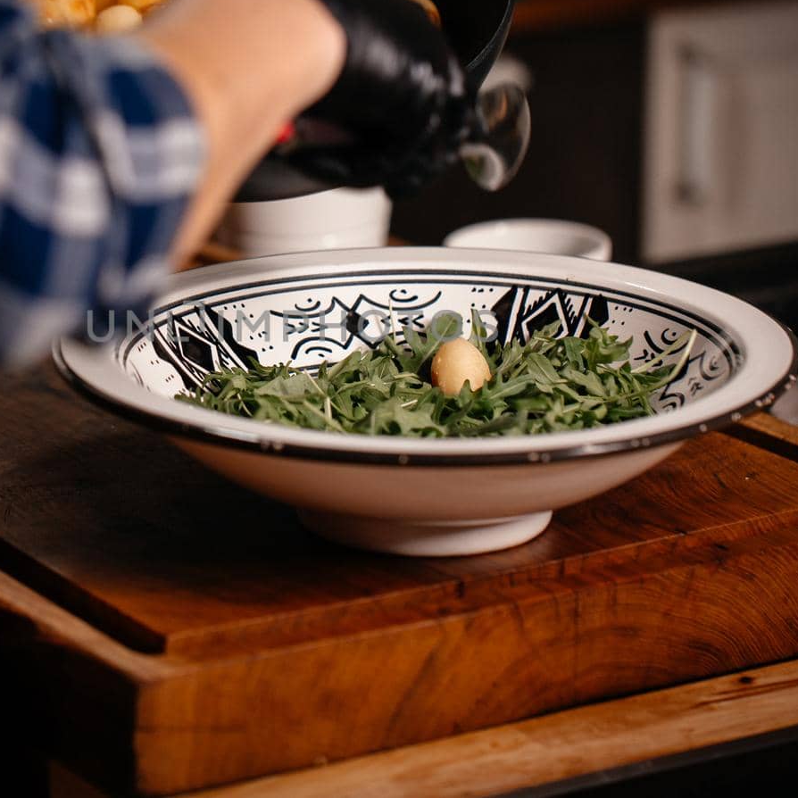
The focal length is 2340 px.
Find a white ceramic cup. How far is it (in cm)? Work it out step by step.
Location: (534, 237)
Edge pixels: (444, 237), (610, 241)
Apparent span = √((610 - 444)² + (241 - 237)²) = 166 px
True span ≈ 11.4 cm
Depth = focal length × true span / apparent span = 2340 × 11.4 / 166 = 160.7 cm
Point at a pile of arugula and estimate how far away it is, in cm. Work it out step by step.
Location: (424, 409)
Edge pixels: (184, 400), (681, 366)
Apparent span = √((681 - 184)² + (400 - 366)²) = 498 px
True span ≈ 24.6 cm
Depth = focal length × true span / apparent span = 2340 × 24.6 / 498 = 115.6 cm
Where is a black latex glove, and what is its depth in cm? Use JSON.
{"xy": [384, 91], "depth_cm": 98.9}
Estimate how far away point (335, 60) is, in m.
0.96
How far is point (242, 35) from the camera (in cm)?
91.9
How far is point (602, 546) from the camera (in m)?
1.11
